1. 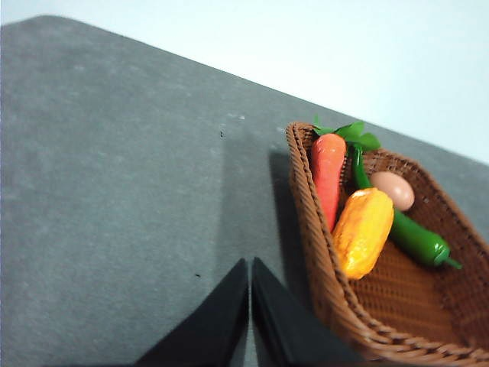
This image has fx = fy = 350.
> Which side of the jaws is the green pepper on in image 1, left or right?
right
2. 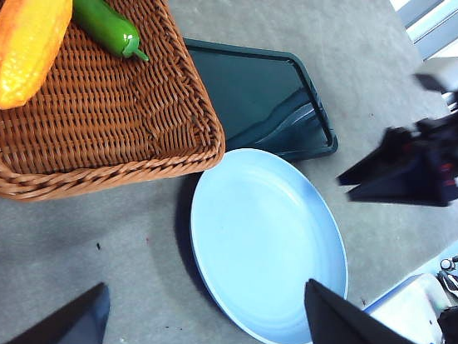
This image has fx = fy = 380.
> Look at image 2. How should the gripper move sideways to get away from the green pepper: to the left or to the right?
right
